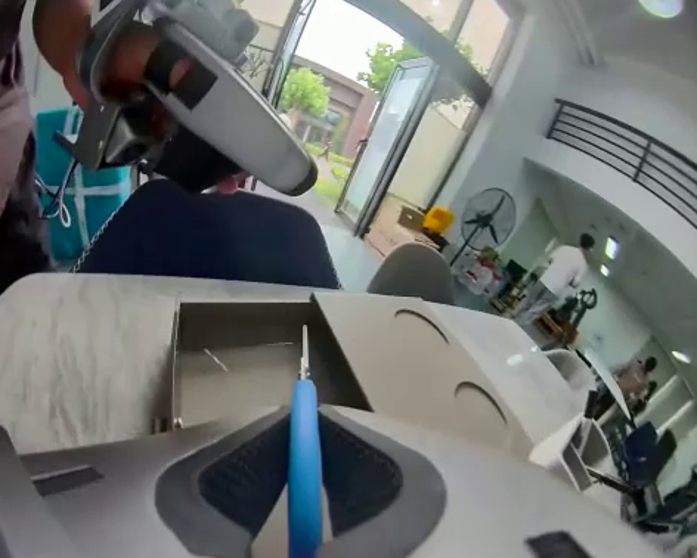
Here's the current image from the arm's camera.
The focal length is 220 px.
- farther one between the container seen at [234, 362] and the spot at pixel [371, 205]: the spot at pixel [371, 205]
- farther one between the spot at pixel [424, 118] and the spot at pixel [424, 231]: the spot at pixel [424, 231]
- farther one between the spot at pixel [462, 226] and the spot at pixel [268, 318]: the spot at pixel [462, 226]
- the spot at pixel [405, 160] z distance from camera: 2.7 m
